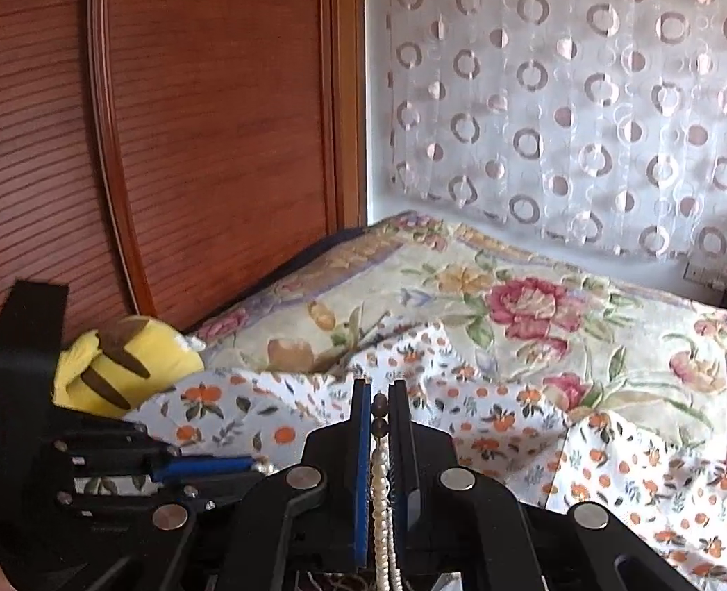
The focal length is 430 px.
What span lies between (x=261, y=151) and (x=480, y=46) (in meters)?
1.289

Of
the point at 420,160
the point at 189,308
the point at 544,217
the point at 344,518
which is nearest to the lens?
the point at 344,518

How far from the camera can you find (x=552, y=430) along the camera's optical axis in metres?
0.695

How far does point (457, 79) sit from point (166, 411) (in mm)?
1962

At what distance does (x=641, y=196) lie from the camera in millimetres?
1571

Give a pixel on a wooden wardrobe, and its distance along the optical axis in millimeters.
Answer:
(35,98), 574 millimeters

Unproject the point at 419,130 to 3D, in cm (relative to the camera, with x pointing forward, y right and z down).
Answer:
(208.7, 28.3, -85.0)

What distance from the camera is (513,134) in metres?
1.814

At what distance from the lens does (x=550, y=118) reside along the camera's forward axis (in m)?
1.679

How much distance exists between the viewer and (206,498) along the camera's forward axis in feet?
0.602

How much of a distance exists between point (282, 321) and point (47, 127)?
2.149ft

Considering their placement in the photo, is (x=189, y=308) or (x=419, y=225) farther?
(x=419, y=225)

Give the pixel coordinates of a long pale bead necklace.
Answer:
[387,522]

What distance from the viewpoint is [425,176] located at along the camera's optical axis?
218.8cm

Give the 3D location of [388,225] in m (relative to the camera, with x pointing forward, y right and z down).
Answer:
(1.436, 0.084, -0.237)

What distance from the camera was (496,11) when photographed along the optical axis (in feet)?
5.167

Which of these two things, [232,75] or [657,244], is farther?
[657,244]

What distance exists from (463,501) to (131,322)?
675 mm

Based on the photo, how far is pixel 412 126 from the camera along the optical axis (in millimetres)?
2096
